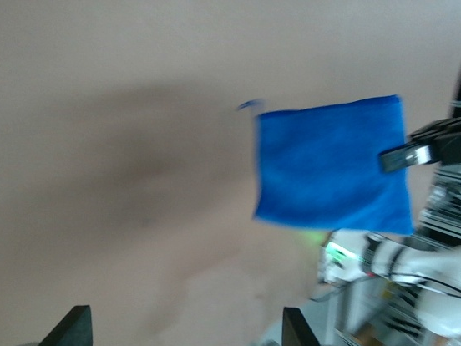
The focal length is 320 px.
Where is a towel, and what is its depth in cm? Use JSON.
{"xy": [329, 163], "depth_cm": 41.7}
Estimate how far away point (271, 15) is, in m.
0.65
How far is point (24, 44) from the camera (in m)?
0.43
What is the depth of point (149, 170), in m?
0.60
